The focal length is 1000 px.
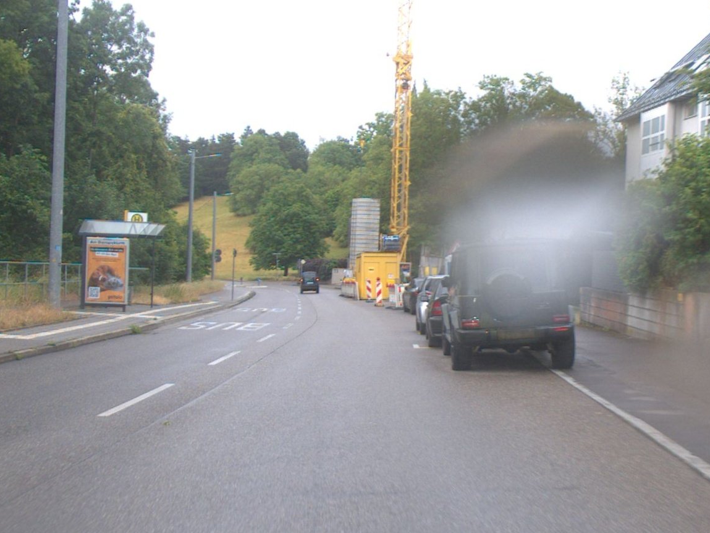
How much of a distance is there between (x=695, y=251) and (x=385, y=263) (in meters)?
46.1

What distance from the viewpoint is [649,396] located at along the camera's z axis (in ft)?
39.3

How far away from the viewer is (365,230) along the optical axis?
71181 millimetres

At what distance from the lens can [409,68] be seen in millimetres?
73110

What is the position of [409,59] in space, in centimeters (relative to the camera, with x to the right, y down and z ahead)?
(401, -1449, 7299)

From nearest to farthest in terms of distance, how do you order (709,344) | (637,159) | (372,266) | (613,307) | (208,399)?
(208,399), (709,344), (613,307), (637,159), (372,266)

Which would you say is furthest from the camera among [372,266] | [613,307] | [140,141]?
[372,266]

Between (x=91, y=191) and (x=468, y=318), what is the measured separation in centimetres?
3205

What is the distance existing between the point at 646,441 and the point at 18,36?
45876 mm

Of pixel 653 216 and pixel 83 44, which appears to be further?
pixel 83 44

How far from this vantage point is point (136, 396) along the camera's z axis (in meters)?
12.8

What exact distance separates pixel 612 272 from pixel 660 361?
9.98 metres

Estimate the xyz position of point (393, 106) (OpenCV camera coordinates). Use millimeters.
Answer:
(2884, -11219, 73366)

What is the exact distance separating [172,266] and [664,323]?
45.1 m

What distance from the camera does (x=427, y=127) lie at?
76.0 metres

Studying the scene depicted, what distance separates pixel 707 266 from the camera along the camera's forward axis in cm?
1836

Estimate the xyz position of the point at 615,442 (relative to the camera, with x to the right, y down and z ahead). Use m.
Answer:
(2.41, 1.55, 9.10)

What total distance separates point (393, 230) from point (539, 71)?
17.7 metres

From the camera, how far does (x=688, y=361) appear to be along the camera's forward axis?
1596cm

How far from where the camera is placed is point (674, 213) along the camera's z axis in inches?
715

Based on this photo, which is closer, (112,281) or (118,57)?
(112,281)

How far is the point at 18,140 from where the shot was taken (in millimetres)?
46365

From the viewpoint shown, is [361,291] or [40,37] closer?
[40,37]
